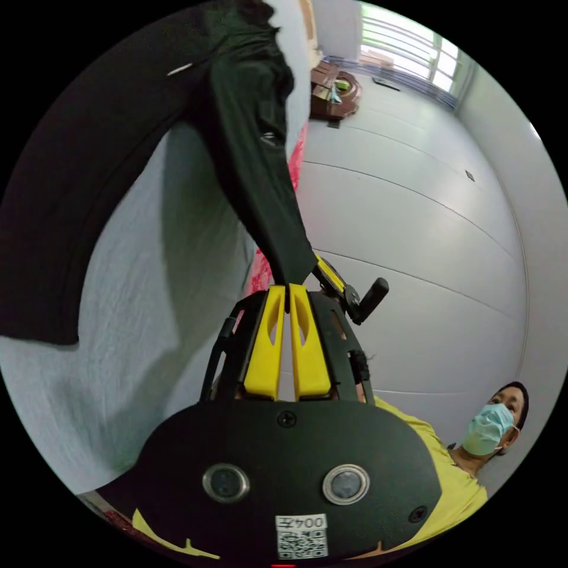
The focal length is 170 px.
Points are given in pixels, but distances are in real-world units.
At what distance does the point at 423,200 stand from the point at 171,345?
4.312 feet

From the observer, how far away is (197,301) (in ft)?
0.821

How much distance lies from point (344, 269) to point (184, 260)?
27.64 inches

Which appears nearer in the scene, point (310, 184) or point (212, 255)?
point (212, 255)

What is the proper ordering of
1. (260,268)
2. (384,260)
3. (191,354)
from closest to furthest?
(191,354) → (260,268) → (384,260)

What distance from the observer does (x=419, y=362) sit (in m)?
0.717

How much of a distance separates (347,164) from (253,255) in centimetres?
86.5

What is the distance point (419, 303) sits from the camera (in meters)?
0.727

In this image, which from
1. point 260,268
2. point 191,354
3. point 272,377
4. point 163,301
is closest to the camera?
point 272,377

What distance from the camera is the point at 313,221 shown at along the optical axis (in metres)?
0.790

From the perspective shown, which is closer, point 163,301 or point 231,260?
point 163,301

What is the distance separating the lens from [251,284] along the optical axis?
1.627 ft

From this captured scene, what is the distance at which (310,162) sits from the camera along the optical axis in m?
0.811

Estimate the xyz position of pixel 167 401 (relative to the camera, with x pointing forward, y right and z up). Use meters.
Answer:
(0.194, -0.193, -0.179)

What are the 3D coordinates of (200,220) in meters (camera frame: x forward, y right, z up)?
(0.207, -0.123, 0.098)

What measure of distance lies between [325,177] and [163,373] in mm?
1045

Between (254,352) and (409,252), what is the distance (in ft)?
3.180

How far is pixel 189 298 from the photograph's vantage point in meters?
0.230

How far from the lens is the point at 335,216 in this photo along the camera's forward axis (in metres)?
0.782

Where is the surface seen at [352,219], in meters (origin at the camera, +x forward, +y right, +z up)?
(0.773, 0.331, 0.359)

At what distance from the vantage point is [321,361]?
72mm

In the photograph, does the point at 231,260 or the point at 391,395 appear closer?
the point at 231,260

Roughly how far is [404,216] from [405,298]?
1.496 ft
